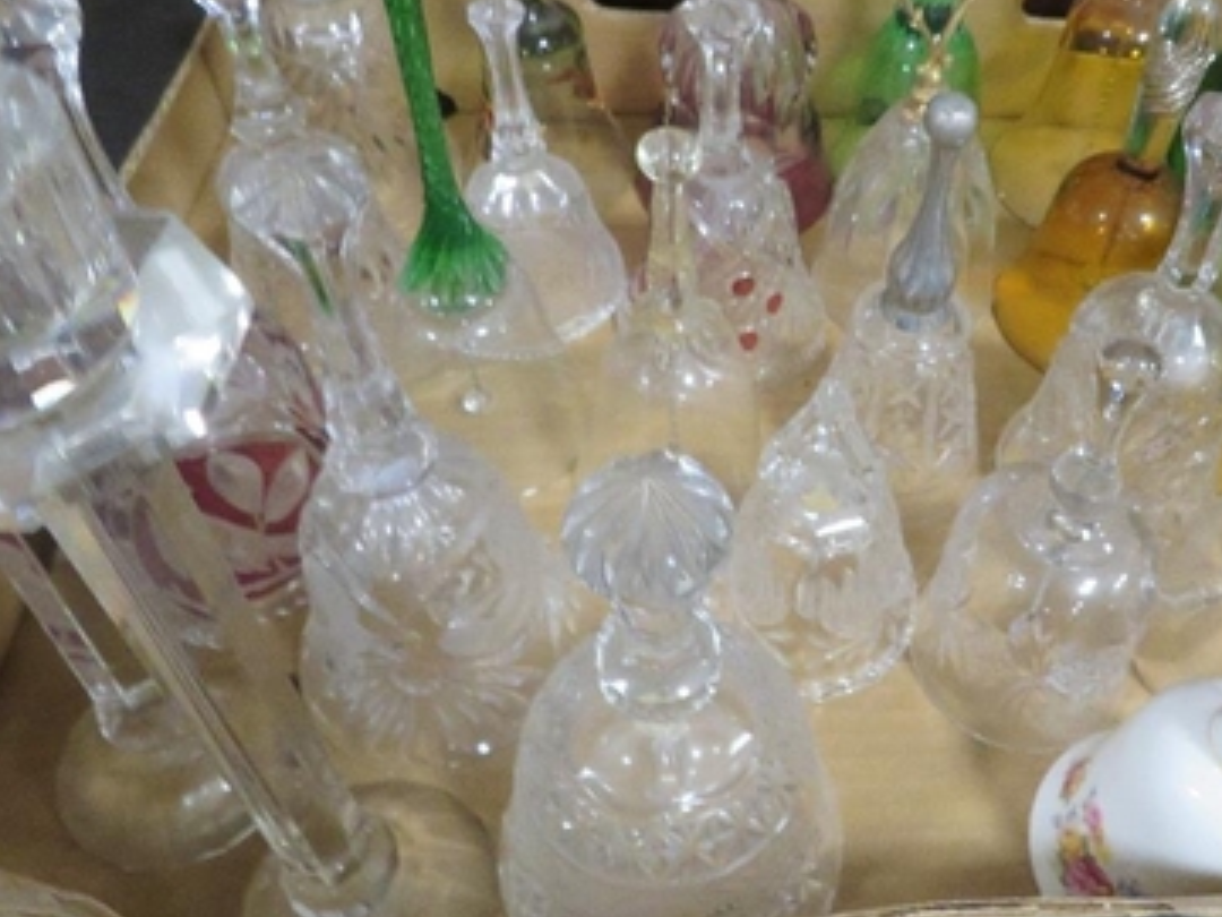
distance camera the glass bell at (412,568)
52.2 centimeters
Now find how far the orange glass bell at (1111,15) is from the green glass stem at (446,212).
22.1 centimeters
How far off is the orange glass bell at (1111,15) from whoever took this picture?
65.2 centimeters
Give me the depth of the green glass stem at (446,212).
56.3 centimeters
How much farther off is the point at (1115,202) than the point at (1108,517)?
8.4 centimeters
